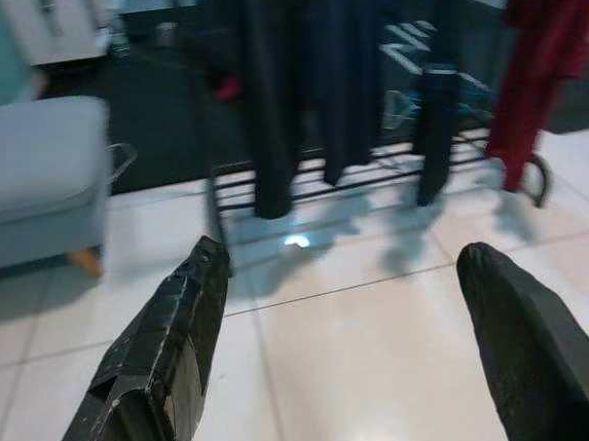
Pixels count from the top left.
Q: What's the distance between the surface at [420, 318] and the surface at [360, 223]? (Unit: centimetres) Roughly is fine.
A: I'd say 32 cm.
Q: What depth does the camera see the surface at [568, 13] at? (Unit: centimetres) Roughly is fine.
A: It's roughly 86 cm from the lens.
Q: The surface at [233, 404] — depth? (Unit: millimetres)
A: The surface at [233, 404] sits about 791 mm away.
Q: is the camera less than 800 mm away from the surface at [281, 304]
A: nope
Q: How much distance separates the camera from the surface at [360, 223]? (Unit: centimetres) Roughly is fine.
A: 114 cm from the camera.
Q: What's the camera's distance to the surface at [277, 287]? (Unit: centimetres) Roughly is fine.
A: It's about 99 cm away.
